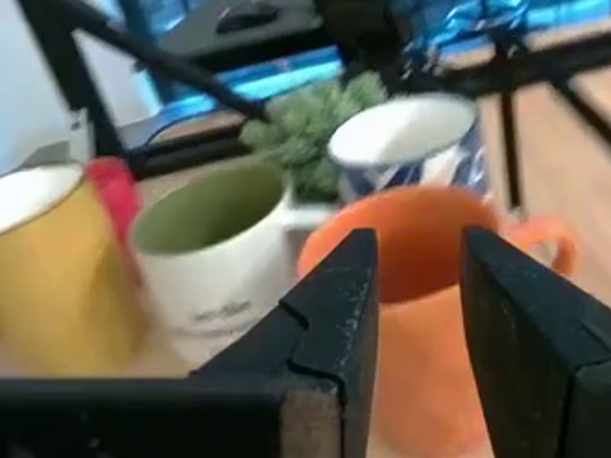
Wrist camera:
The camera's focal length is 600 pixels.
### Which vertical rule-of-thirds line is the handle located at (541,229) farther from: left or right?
Left.

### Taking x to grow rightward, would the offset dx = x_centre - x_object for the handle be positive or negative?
Negative.

